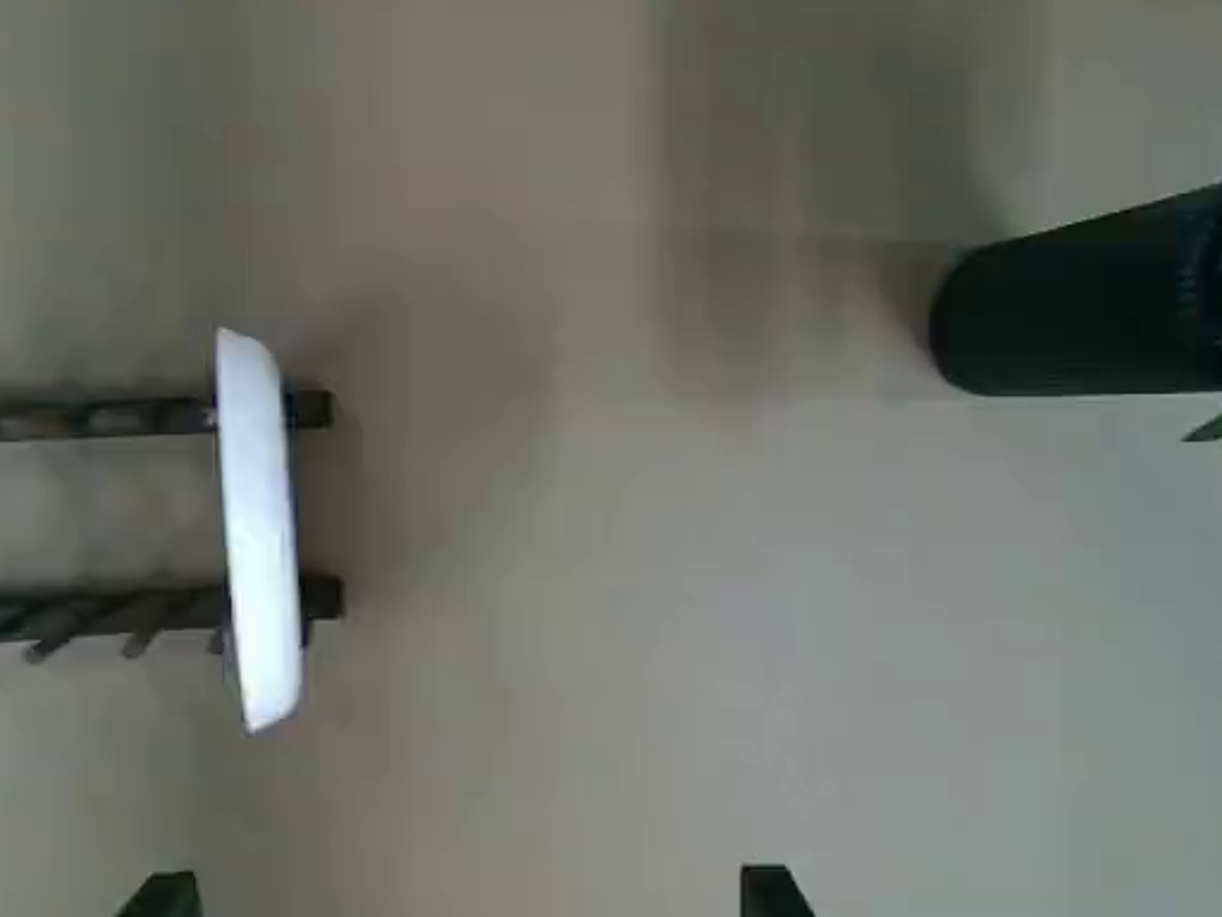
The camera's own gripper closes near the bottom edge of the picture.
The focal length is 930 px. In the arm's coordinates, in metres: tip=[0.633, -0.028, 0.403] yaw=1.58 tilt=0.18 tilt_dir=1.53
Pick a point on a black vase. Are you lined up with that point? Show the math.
Black vase: pixel (1134, 302)
Going straight down, the gripper lands at: (396, 562)
Error right in the image: about 0.337 m
Error up in the image: about 0.132 m
Image right, in the arm's axes = (cos(yaw), sin(yaw)) = (cos(1.58), sin(1.58)) = (-0.009, 1.000)
Image up, in the arm's axes = (-sin(yaw), cos(yaw)) = (-1.000, -0.009)
Move = error right * image right + error up * image up = 0.337 * (-0.009, 1.000) + 0.132 * (-1.000, -0.009) = (-0.135, 0.336) m
Goal = tip + move = (0.633, -0.028) + (-0.135, 0.336) = (0.498, 0.308) m
Length of the move = sqrt((-0.135)^2 + 0.336^2) = 0.362 m
Lined up (within 0.02 m)? 0.362 >= 0.02, so no
